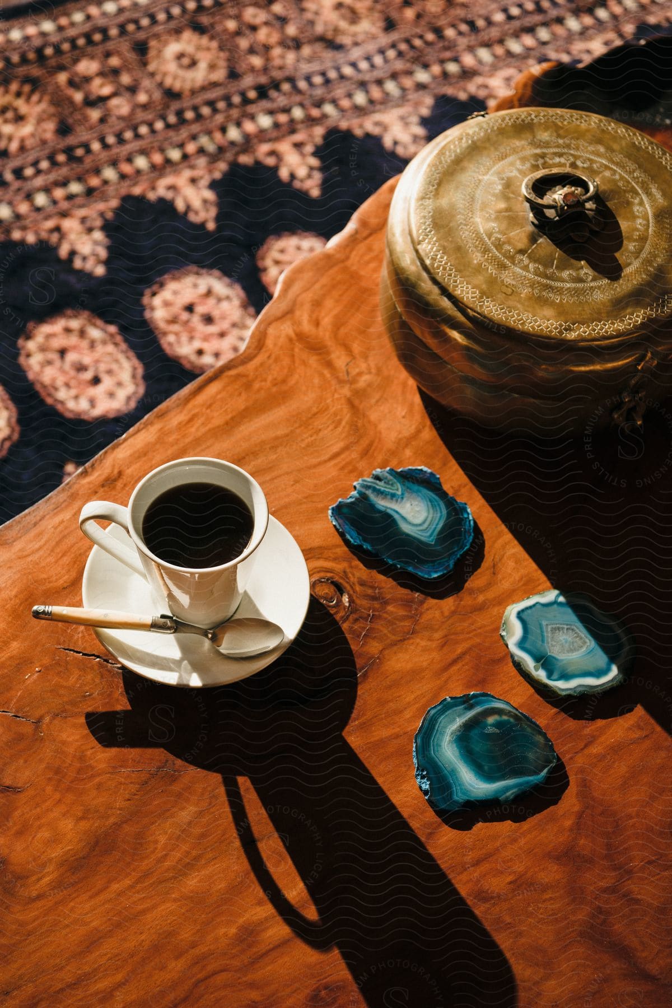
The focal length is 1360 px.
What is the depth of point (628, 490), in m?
0.902
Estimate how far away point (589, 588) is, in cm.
87.3
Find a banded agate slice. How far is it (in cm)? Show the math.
Location: (479, 752)
Edges: (413, 758), (552, 746)
Apparent span = sqrt((552 - 413)^2 + (758 - 746)^2) = 140 px
Actual span ≈ 8.3 cm
Depth = focal length * actual span / apparent span = 1360 * 8.3 / 140 = 80.6 cm
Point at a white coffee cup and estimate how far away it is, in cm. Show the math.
Location: (170, 579)
Edges: (90, 502), (243, 589)
Apparent span = sqrt((243 - 90)^2 + (589 - 502)^2) = 176 px
Actual span ≈ 9.9 cm
Depth = focal length * actual span / apparent span = 1360 * 9.9 / 176 = 76.5 cm
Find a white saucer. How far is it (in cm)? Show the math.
Location: (190, 650)
Edges: (94, 630), (309, 598)
Apparent span = sqrt((309 - 94)^2 + (630 - 598)^2) = 217 px
Actual span ≈ 13.0 cm
Depth = focal length * actual span / apparent span = 1360 * 13.0 / 217 = 81.5 cm
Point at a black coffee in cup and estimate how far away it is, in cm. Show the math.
Location: (197, 525)
Edges: (142, 527), (253, 523)
Apparent span = sqrt((253 - 142)^2 + (527 - 523)^2) = 111 px
Actual span ≈ 6.3 cm
Depth = focal length * actual span / apparent span = 1360 * 6.3 / 111 = 77.2 cm
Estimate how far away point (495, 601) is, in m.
0.863
